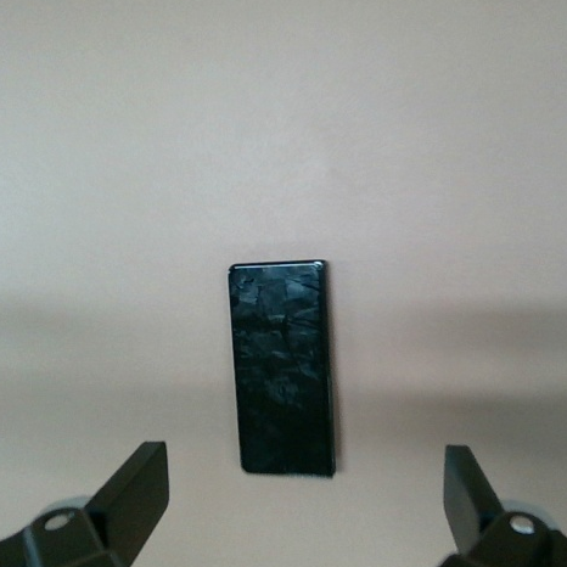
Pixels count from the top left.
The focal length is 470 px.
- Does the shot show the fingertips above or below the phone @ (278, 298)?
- below
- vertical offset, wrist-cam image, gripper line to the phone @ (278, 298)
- up: 3.0 cm
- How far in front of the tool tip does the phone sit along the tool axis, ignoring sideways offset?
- 18.0 cm
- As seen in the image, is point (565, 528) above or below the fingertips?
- below
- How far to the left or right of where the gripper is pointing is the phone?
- left: 3.3 cm
